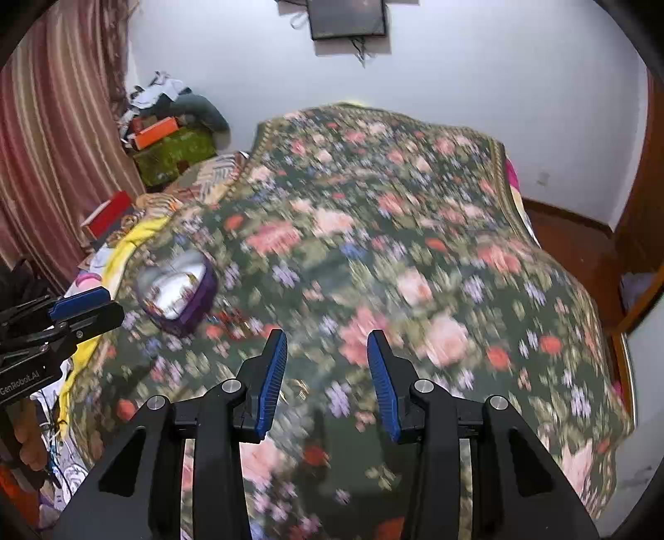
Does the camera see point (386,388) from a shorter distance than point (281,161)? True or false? true
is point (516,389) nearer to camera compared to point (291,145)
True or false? true
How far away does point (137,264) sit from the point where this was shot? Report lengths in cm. 31.8
